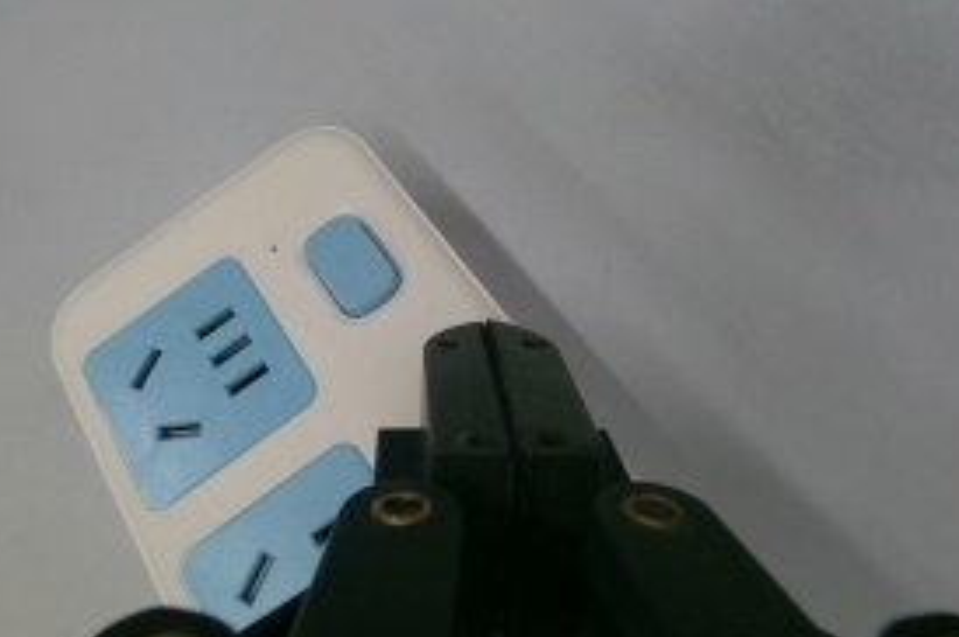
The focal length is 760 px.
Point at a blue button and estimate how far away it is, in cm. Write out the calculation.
Position in the image: (351, 264)
Edge pixels: (323, 284), (381, 246)
Apparent size = √((381 − 323)² + (284 − 246)²) = 69 px
Real size ≈ 1.2 cm
Depth = focal length × real size ÷ apparent size = 760 × 1.2 ÷ 69 = 13.2 cm
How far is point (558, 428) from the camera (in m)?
0.08
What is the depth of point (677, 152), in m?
0.16
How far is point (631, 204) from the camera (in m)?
0.15
